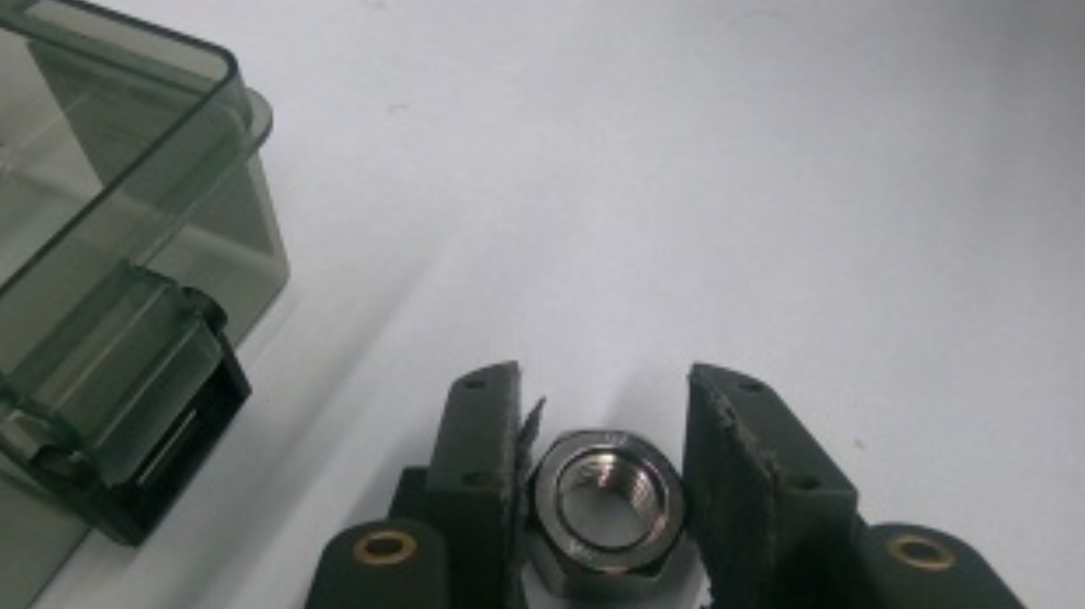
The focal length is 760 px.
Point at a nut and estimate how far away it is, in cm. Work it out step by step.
Pixel: (603, 530)
Edges: (530, 514), (680, 514)
Apparent size = 680 - 530 = 150 px
True size ~ 1.8 cm
Distance = focal length * true size / apparent size = 760 * 1.8 / 150 = 9.1 cm
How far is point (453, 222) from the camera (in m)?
0.142
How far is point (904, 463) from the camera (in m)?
0.124
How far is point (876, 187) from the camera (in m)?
0.158
